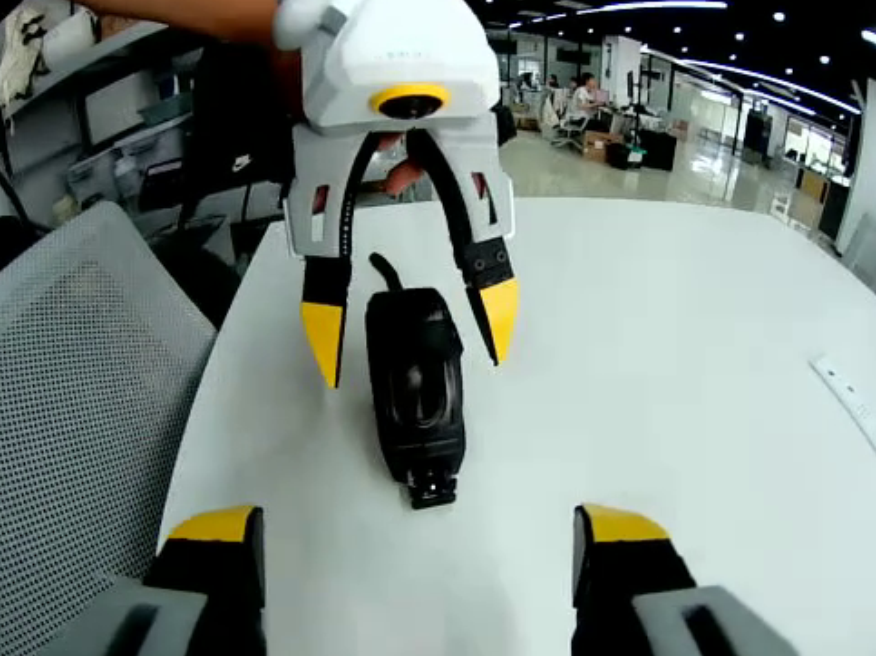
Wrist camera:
The physical length of the tape measure comes to roughly 112 mm.
The tape measure has a width of 44 mm.
